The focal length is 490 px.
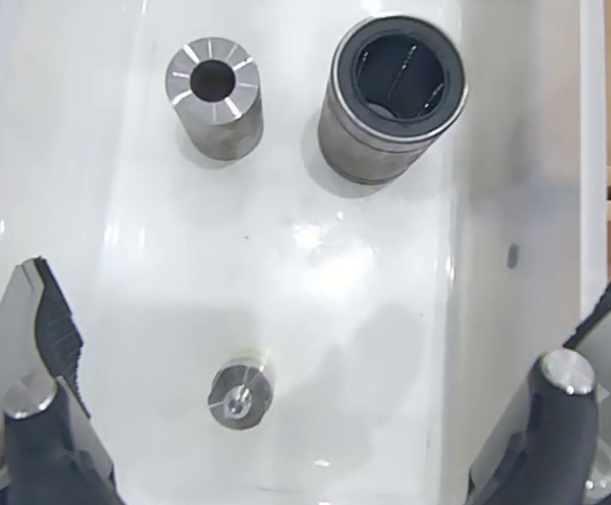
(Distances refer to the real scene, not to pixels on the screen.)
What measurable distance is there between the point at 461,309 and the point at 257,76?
5.62 inches

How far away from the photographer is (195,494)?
0.229 m

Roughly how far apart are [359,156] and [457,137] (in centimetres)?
7.3

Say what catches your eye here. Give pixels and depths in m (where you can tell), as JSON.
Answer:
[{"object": "black-lined steel bearing sleeve", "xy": [393, 110]}, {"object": "small steel stub", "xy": [243, 395], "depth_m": 0.183}, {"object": "clear plastic bin", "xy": [587, 13]}, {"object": "slotted steel collet", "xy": [216, 105], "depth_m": 0.191}]

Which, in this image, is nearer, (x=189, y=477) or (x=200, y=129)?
(x=200, y=129)

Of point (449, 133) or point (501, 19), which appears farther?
point (449, 133)

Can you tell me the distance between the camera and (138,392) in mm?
231

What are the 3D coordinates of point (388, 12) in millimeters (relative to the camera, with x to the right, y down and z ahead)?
(43, -128, 250)

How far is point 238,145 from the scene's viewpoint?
0.724 ft

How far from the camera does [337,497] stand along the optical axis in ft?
0.755

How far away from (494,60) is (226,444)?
8.71 inches

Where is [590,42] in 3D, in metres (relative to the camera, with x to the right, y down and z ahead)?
(0.093, -0.069, 0.150)

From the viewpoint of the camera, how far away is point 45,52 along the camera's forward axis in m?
0.171

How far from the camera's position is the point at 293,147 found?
24.3 centimetres

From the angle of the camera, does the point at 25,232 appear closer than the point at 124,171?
Yes

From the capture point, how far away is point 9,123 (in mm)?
150

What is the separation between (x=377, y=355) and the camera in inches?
9.27

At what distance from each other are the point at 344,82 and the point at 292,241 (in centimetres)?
8.9
